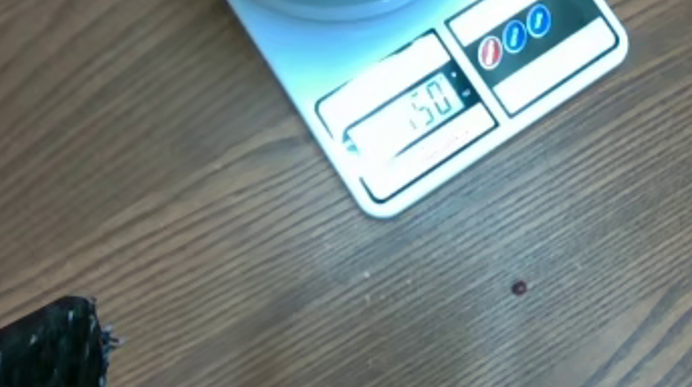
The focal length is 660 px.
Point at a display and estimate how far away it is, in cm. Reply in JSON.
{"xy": [414, 113], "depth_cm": 30.5}
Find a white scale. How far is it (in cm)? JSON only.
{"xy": [424, 71], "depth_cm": 30.8}
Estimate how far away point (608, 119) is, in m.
0.322
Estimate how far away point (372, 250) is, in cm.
30.5
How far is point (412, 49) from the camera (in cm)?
30.9
